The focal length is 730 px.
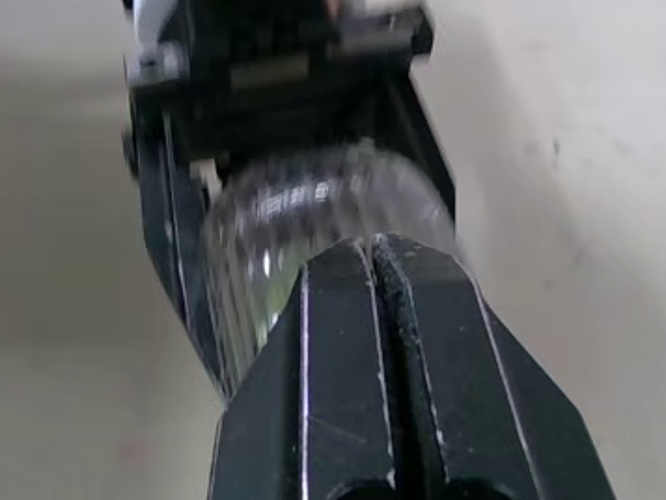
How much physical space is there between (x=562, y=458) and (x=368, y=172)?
76 mm

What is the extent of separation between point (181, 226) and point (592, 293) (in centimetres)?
13.6

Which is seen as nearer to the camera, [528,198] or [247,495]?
[247,495]

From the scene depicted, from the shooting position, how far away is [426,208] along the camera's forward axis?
0.437ft

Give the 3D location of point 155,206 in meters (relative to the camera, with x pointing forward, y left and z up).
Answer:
(0.158, 0.039, 0.010)

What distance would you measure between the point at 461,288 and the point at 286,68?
0.101m

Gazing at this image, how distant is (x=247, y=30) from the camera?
0.532 feet

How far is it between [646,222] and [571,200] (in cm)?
2.4

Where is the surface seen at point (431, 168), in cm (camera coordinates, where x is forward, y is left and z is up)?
(16.6, -2.2, 1.8)

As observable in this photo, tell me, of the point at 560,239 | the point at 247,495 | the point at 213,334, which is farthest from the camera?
the point at 560,239

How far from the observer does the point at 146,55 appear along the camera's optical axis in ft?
0.547

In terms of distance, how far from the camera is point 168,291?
0.486 ft

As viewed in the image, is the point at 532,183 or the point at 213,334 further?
the point at 532,183

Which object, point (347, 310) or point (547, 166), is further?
point (547, 166)

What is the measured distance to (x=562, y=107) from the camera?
0.268 metres

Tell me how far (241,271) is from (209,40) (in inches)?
2.53

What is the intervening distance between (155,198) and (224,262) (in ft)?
0.131

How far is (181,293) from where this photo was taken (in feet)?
0.479

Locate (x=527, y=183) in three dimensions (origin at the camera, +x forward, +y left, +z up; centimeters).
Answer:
(25.0, -6.6, 2.3)

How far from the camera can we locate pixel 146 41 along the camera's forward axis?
0.183m

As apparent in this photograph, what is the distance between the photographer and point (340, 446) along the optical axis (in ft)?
0.195

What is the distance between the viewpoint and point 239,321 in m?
0.125

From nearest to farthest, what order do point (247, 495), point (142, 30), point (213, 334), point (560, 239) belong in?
point (247, 495) → point (213, 334) → point (142, 30) → point (560, 239)
